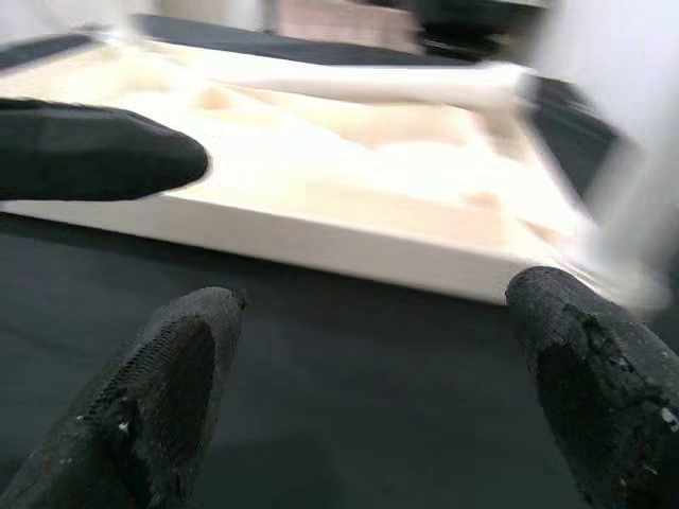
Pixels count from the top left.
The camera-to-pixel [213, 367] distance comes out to 81 millimetres.
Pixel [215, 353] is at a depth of 82 millimetres.
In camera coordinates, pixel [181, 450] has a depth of 71 millimetres.
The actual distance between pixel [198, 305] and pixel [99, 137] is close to 78 millimetres.
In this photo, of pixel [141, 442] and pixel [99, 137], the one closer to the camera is pixel [141, 442].
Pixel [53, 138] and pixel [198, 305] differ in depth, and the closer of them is pixel [198, 305].
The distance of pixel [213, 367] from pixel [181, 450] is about 15 millimetres.
